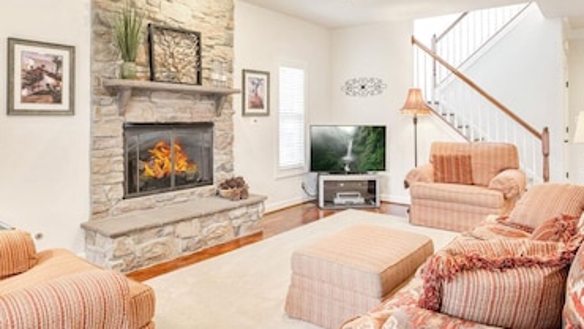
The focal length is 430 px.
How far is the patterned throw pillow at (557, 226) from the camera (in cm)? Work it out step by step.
Endpoints: (533, 231), (578, 232)
Physical size: about 21.5 cm
Size in the image = sqrt((578 - 533)^2 + (232 - 231)^2) = 45 px
Distance from the camera = focal length * physical size / size in the image = 430 * 21.5 / 45 = 205.4 cm
